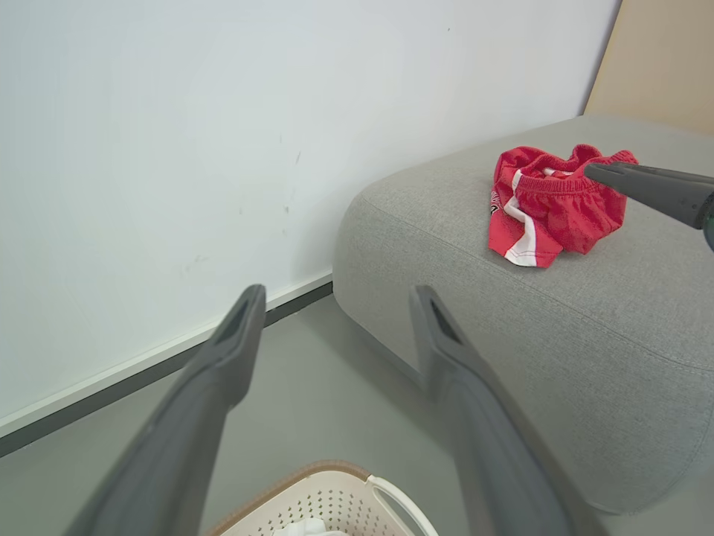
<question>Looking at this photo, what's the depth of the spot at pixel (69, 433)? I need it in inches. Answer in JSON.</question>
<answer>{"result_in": 20.7}</answer>
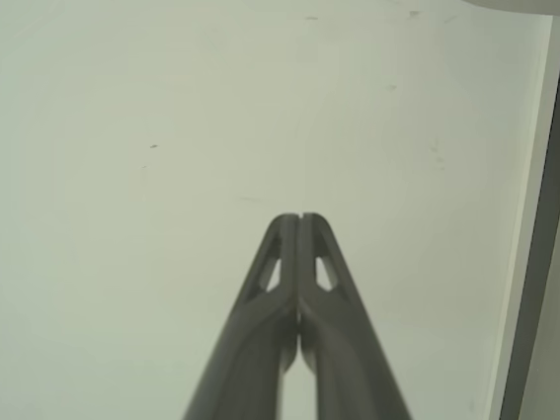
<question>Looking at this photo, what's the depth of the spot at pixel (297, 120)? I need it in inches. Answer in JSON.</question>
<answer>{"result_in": 24.8}</answer>
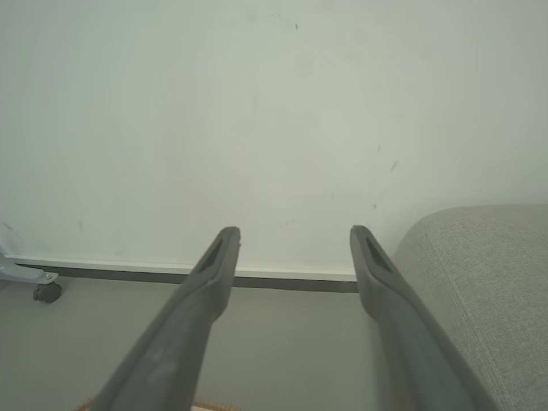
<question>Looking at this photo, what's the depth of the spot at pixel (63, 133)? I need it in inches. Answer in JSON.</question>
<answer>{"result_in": 26.3}</answer>
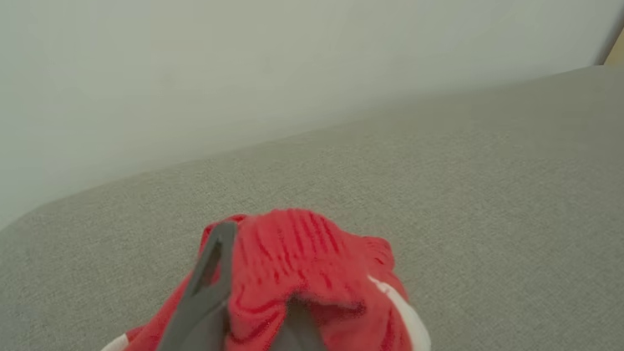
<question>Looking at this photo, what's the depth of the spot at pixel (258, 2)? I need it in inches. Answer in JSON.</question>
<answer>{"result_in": 17.4}</answer>
